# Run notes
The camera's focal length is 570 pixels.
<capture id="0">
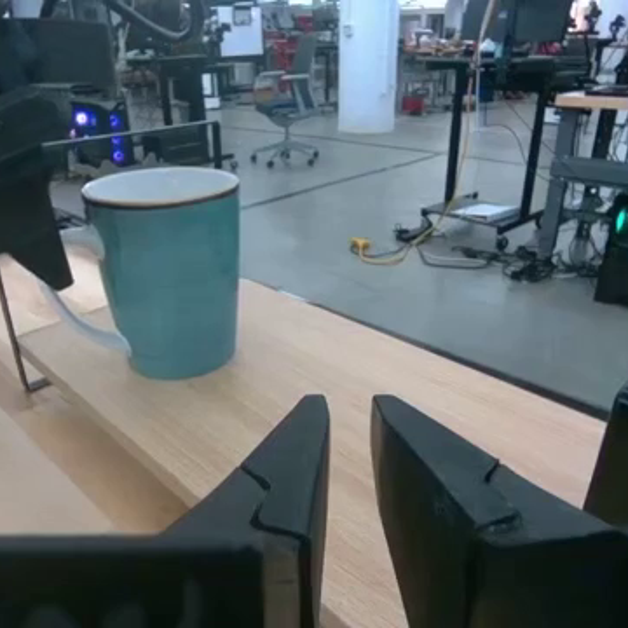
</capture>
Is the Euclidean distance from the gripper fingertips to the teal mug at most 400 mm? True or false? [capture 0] True.
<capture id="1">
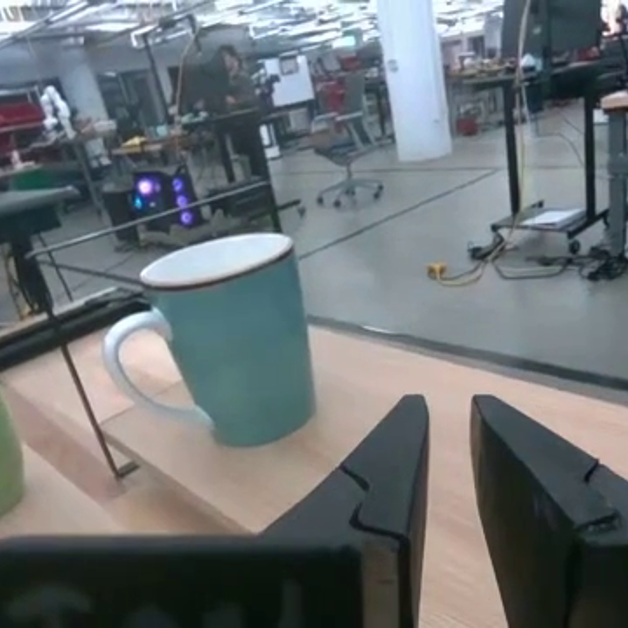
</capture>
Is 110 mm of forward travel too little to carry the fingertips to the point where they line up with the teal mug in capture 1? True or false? True.
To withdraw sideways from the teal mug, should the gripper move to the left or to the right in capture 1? right
